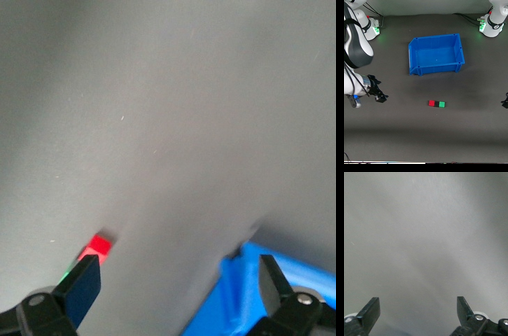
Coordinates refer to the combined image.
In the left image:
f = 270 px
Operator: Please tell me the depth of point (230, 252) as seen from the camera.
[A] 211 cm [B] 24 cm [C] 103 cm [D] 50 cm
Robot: D
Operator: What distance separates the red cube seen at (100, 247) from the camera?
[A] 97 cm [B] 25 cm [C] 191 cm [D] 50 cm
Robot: D
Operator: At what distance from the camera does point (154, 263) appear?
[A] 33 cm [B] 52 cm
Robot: B
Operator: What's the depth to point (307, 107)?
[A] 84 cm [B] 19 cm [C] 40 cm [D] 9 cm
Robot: C
